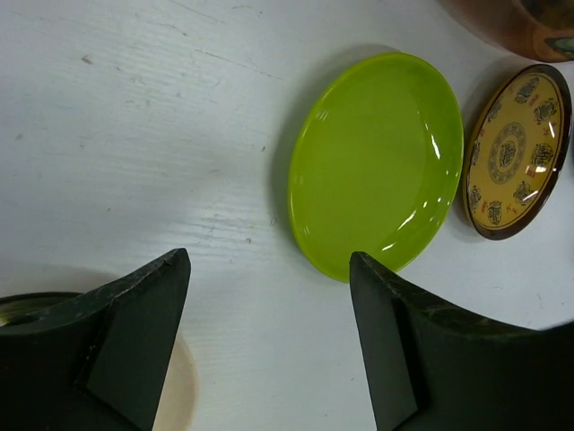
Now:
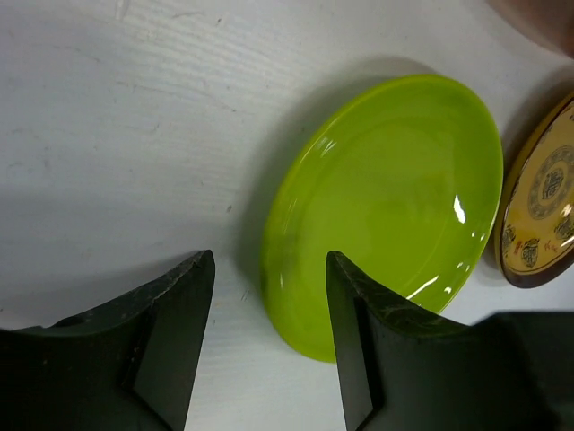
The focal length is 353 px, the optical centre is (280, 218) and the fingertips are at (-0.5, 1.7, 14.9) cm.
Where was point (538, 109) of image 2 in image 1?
[489, 91]
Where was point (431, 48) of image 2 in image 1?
[404, 39]
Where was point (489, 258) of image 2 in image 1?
[459, 210]
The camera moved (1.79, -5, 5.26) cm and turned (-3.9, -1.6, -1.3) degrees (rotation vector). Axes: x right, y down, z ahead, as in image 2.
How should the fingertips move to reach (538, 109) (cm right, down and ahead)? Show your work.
In image 1: (489, 91)
Lens distortion: small
Without the rotation = (489, 91) rotated by (3.9, 1.6, 1.3) degrees = (512, 66)
Parallax in y = 66 - 109 = -43 px
Pixels from centre = 66 - 218 = -152 px
Depth = (focal length · move down - pixels from centre · move ahead) / parallax = (353 · (-5) - (-152) · 5.26) / (-43) = (-1765 - (-799.52)) / (-43) = -965.48 / (-43) = 22.5 cm
Right of the camera ≈ 16.6 cm
Down from the camera ≈ -7.1 cm
Offset = (right, down, depth) - fingertips = (16.6, -7.1, 22.5) - (-0.5, 1.7, 14.9) = (17.1, -8.8, 7.6) cm
Would closing now pinch that exact spot? no
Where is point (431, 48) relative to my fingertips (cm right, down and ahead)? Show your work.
In image 1: (404, 39)
Lens distortion: small
Without the rotation = (404, 39) rotated by (3.9, 1.6, 1.3) degrees = (425, 9)
Parallax in y = 9 - 48 = -39 px
Pixels from centre = 9 - 218 = -209 px
Depth = (focal length · move down - pixels from centre · move ahead) / parallax = (353 · (-5) - (-209) · 5.26) / (-39) = (-1765 - (-1099.34)) / (-39) = -665.66 / (-39) = 17.1 cm
Right of the camera = (x - centre x) · depth / focal length = (431 - 280) · 17.1 / 353 = 7.3 cm
Down from the camera = (y - centre y) · depth / focal length = (48 - 218) · 17.1 / 353 = -8.2 cm
Offset = (right, down, depth) - fingertips = (7.3, -8.2, 17.1) - (-0.5, 1.7, 14.9) = (7.8, -9.9, 2.2) cm
Would closing now pinch that exact spot? no
